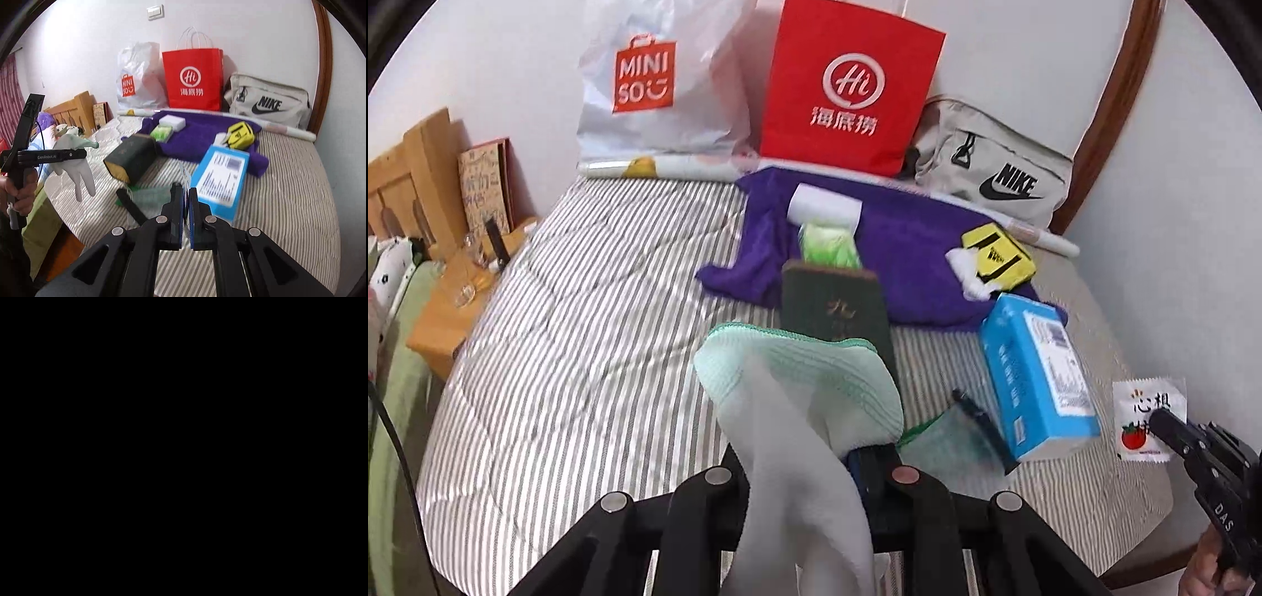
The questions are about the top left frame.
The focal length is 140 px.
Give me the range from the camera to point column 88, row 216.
23.7 cm
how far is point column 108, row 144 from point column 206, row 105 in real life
41.0 cm
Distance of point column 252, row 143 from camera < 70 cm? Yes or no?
yes
